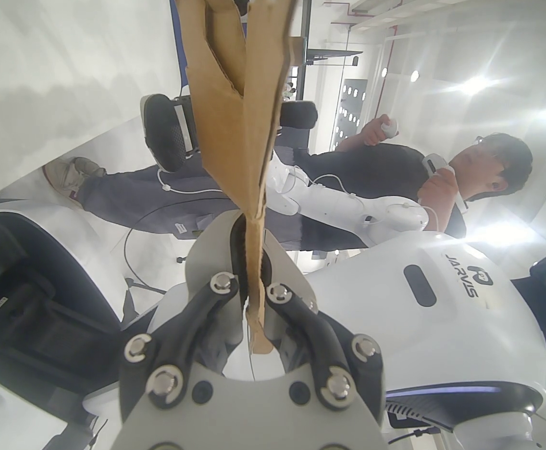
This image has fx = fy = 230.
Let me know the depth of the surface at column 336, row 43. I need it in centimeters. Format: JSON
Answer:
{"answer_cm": 554.3}
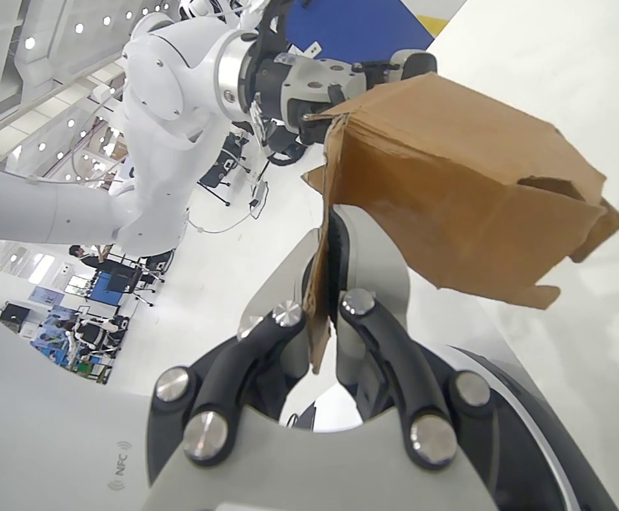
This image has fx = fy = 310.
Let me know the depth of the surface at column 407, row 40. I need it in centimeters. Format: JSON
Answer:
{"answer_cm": 124.1}
